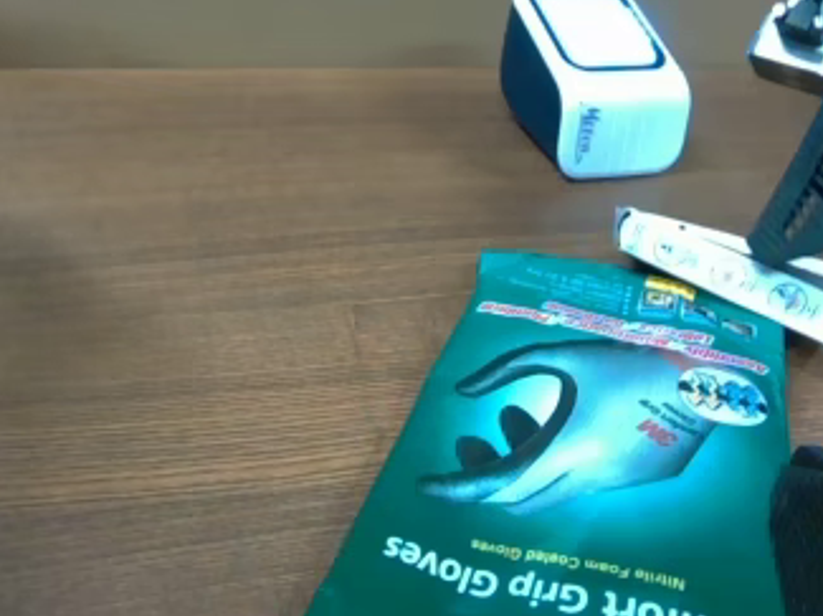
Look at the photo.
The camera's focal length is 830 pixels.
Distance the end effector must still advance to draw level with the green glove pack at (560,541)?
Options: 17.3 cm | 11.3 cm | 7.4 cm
11.3 cm
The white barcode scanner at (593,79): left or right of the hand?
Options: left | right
right
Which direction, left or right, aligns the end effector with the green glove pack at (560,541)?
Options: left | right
right
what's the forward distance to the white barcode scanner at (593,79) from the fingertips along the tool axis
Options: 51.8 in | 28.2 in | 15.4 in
15.4 in
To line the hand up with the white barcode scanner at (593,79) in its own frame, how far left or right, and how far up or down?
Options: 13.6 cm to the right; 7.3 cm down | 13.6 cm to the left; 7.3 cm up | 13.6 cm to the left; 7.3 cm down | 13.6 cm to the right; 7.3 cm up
13.6 cm to the right; 7.3 cm down
